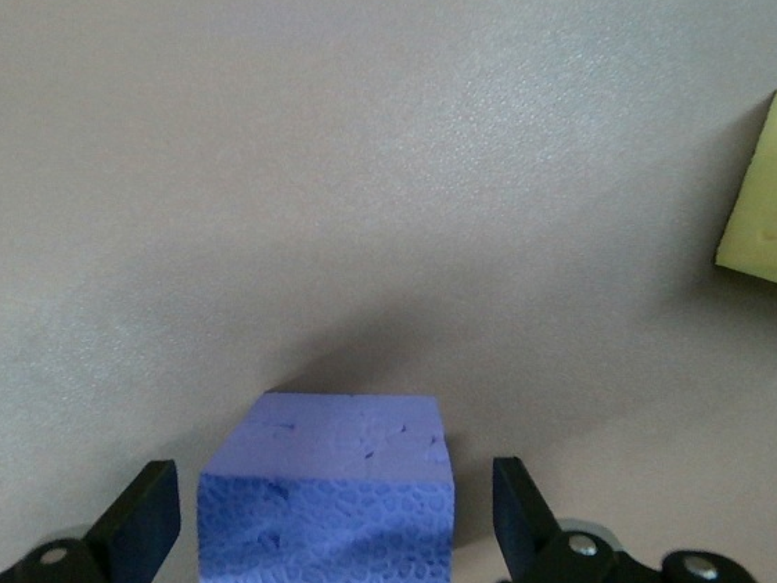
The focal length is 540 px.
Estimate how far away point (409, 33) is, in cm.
17.1
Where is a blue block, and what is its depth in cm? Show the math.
Location: (327, 495)
Endpoints: (198, 497), (453, 497)
Apparent span = 453 − 198 = 255 px
True span ≈ 5.8 cm
Depth = focal length × true span ÷ apparent span = 540 × 5.8 ÷ 255 = 12.3 cm
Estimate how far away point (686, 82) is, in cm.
16.9
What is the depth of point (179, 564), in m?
0.190
